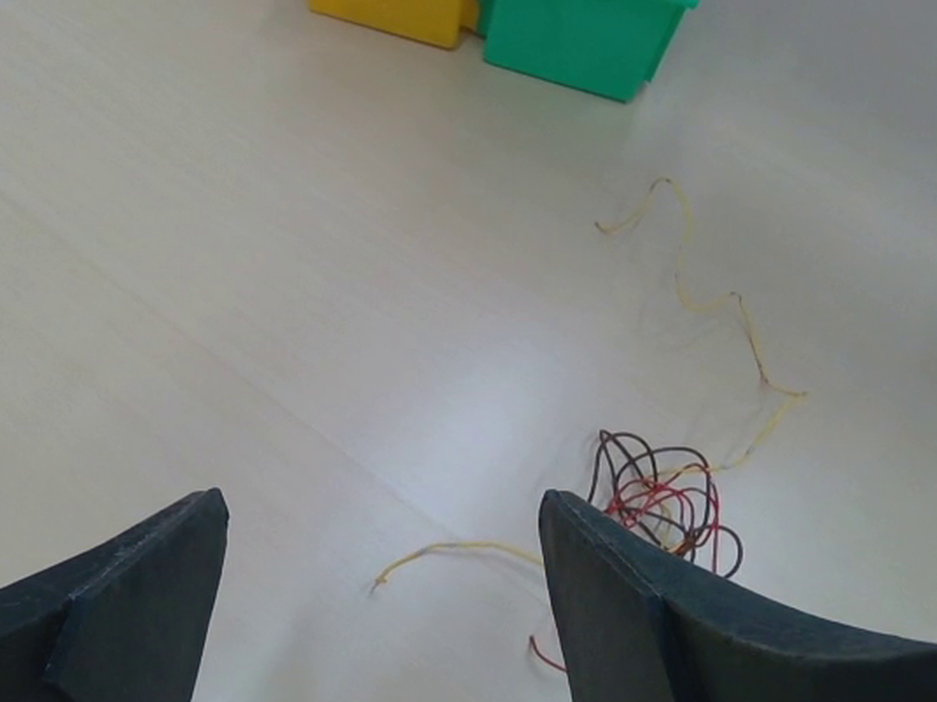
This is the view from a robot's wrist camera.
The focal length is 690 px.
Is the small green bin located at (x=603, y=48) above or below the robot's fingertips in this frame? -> above
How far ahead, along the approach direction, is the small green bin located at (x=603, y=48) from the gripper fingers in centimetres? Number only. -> 35.6
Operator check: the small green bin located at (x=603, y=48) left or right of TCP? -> right
